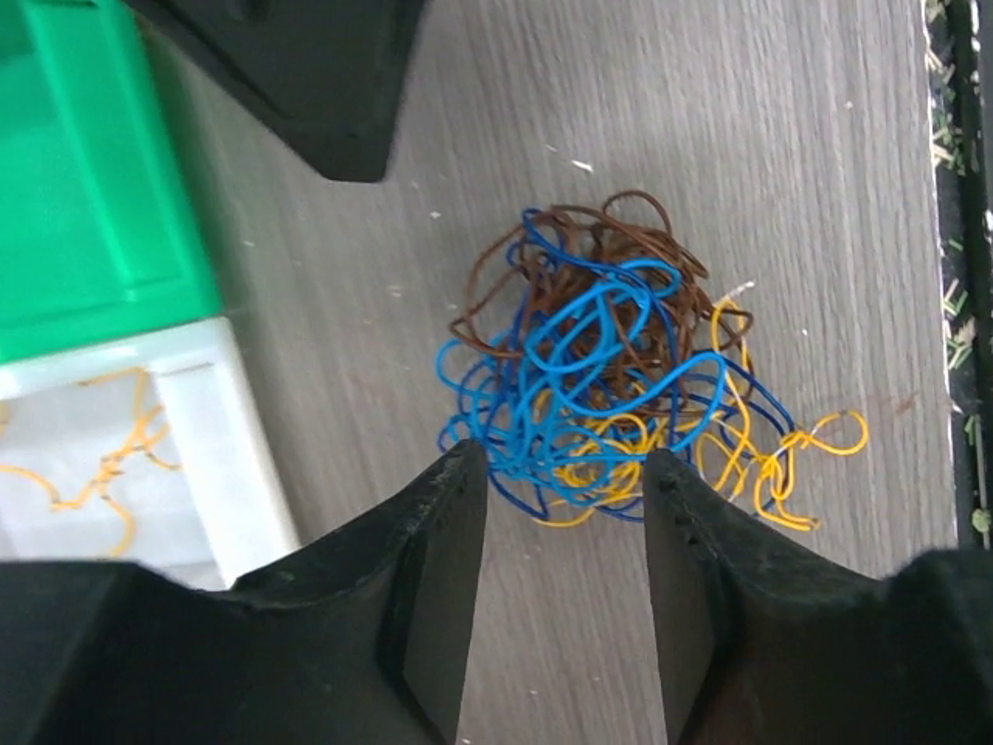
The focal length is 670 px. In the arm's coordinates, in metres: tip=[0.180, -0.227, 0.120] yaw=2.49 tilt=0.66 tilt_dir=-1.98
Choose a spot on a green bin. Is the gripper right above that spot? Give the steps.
Green bin: pixel (58, 241)
Where the gripper would land: (604, 381)
Offset right in the image ≈ -0.230 m
Offset up in the image ≈ 0.043 m
Image right, in the arm's axes = (cos(yaw), sin(yaw)) = (cos(2.49), sin(2.49)) = (-0.795, 0.606)
Image up, in the arm's axes = (-sin(yaw), cos(yaw)) = (-0.606, -0.795)
Move = offset right × image right + offset up × image up = -0.230 × (-0.795, 0.606) + 0.043 × (-0.606, -0.795) = (0.157, -0.174) m
Target = tip + move = (0.180, -0.227) + (0.157, -0.174) = (0.337, -0.401) m
Length of the move = √(0.157² + (-0.174)²) = 0.234 m
Lined up (within 0.02 m)? 0.234 ≥ 0.02, so no
